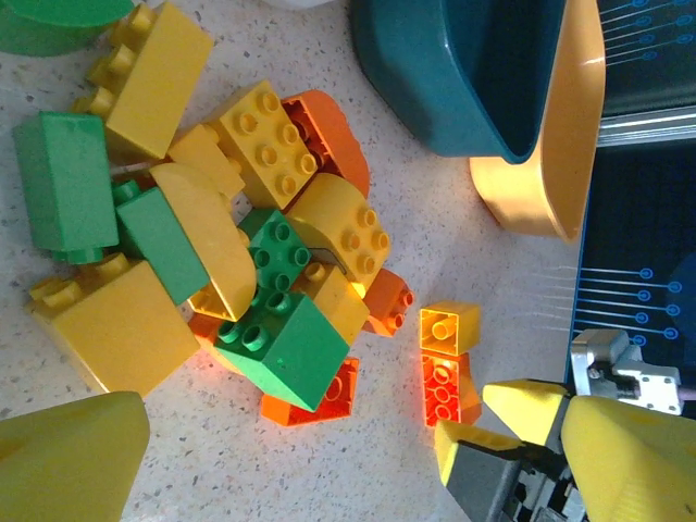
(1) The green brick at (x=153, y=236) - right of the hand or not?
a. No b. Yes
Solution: a. No
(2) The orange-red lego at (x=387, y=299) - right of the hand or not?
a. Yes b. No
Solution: a. Yes
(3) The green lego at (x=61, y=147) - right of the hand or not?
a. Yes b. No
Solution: b. No
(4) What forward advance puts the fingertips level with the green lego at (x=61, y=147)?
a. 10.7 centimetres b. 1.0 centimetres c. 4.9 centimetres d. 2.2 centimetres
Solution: c. 4.9 centimetres
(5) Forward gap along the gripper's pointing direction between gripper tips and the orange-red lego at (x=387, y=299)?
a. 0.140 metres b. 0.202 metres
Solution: a. 0.140 metres
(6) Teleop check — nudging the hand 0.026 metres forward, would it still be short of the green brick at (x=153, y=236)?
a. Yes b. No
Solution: a. Yes
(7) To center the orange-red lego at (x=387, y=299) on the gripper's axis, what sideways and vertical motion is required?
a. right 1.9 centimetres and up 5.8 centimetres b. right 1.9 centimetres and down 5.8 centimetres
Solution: b. right 1.9 centimetres and down 5.8 centimetres
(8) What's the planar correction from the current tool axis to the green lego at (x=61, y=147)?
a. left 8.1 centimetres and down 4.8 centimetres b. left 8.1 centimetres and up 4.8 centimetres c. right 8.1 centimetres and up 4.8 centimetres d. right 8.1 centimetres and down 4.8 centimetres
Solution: b. left 8.1 centimetres and up 4.8 centimetres
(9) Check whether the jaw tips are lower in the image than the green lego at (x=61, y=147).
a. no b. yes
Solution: b. yes
